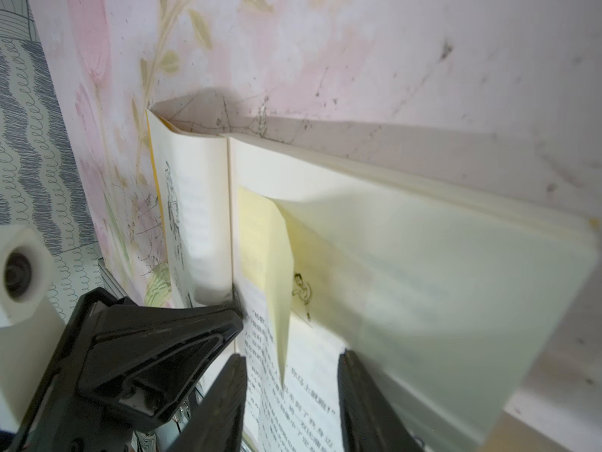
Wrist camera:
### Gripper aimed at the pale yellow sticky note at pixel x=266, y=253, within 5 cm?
Yes.

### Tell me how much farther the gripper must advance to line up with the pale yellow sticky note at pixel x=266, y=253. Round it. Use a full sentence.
The fingertips would draw level with the pale yellow sticky note at pixel x=266, y=253 after a forward move of 5 cm.

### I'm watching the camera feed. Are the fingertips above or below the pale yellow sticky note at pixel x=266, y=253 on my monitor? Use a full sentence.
The fingertips appear below the pale yellow sticky note at pixel x=266, y=253 in the image.

